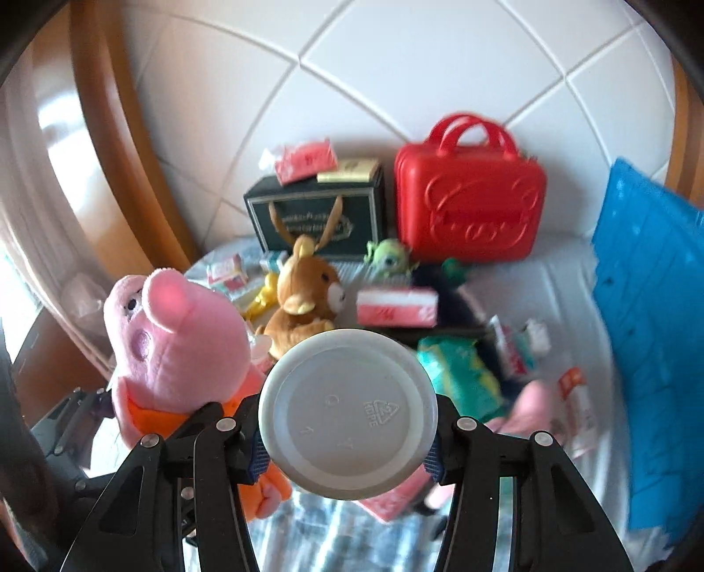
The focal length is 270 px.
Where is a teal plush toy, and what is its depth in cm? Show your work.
Location: (390, 259)
Endpoints: (363, 259), (409, 255)
Size in the image = √((409 - 363)² + (259 - 255)²) = 46 px
Actual size ≈ 9.9 cm
Depth = focal length · actual size / size in the image = 270 · 9.9 / 46 = 58.1 cm
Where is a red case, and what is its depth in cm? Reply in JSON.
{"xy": [470, 203], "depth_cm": 43.9}
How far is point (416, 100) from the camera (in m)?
0.427
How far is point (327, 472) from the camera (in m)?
0.074
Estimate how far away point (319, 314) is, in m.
0.412
